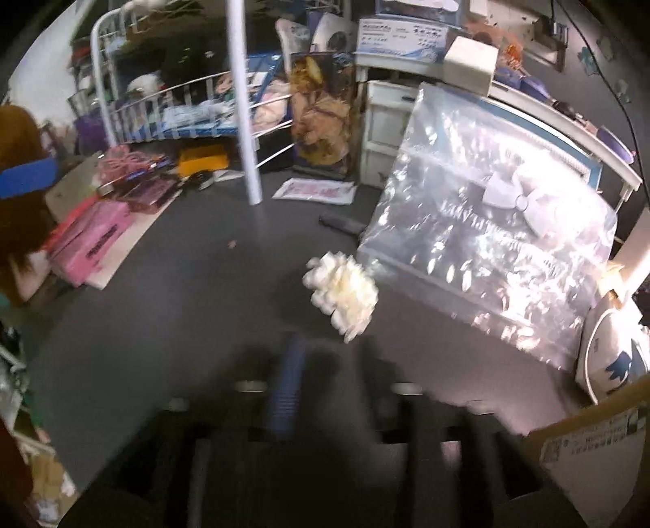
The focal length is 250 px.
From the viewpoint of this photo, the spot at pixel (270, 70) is 0.19 m away.
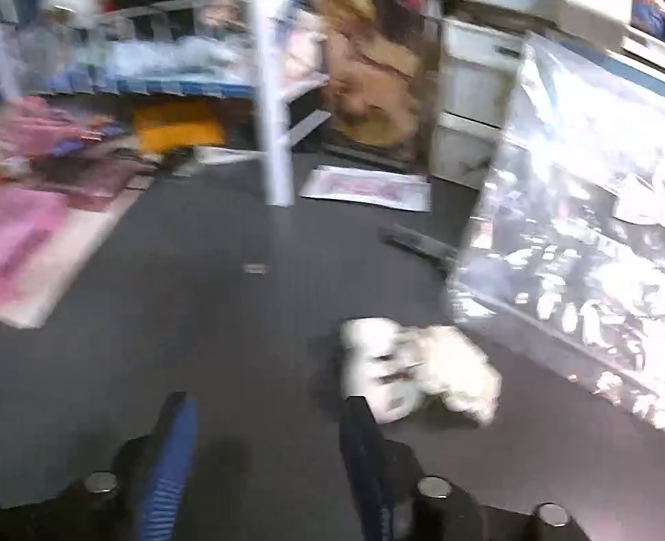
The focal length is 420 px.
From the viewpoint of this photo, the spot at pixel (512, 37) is 0.22 m away.
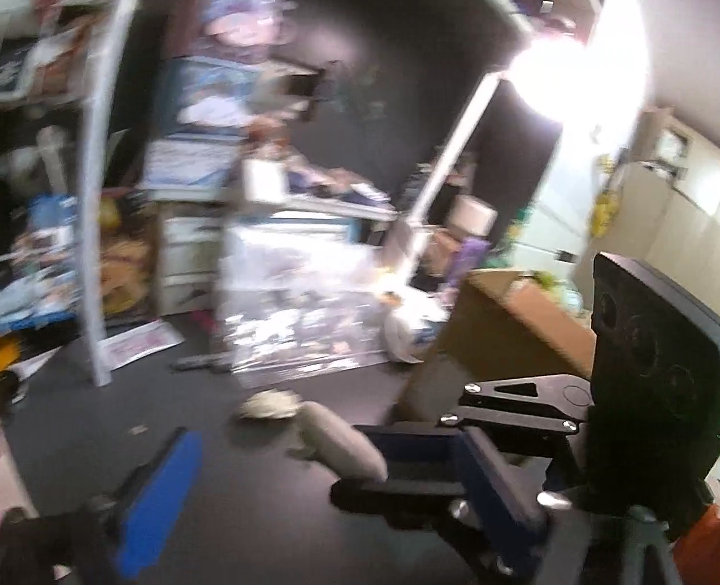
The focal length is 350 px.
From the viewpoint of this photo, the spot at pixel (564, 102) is 0.41 m away.
